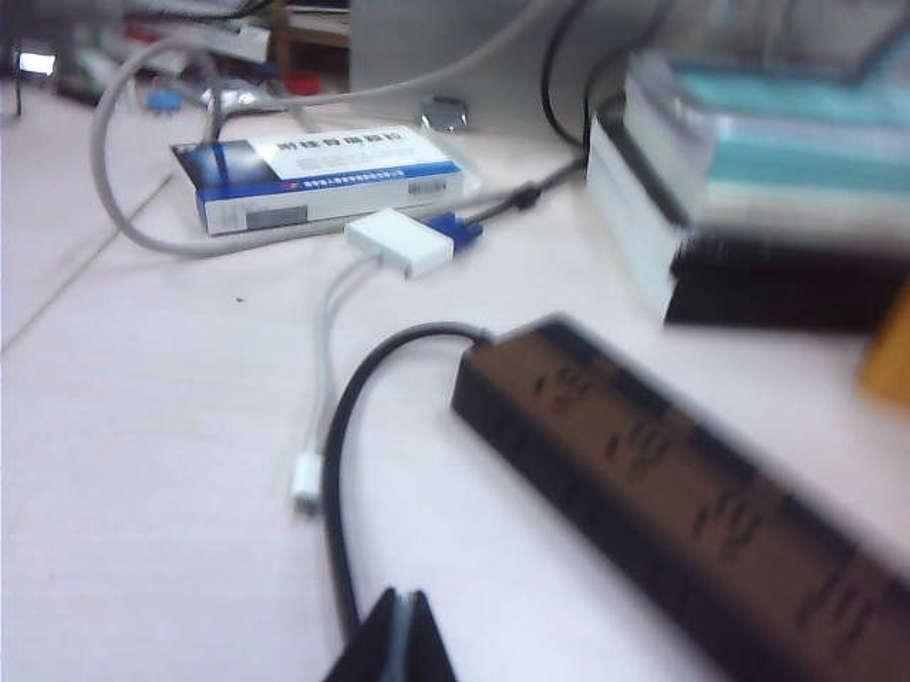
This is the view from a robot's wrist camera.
**Question:** Estimate how much forward motion is left before the fingertips draw even with the blue plug at column 457, row 229. Measure in centimetres. Round it. Answer in JSON.
**Answer:** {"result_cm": 35}

**Question:** Camera-to-black power strip at column 683, row 498 range? Measure in centimetres. Round it. Answer in JSON.
**Answer:** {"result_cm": 25}

**Question:** Estimate how far the black power strip at column 683, row 498 sits to the left or right of the gripper tips. Measure in centimetres. Round it. Answer in JSON. Count right as positive.
**Answer:** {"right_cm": 9}

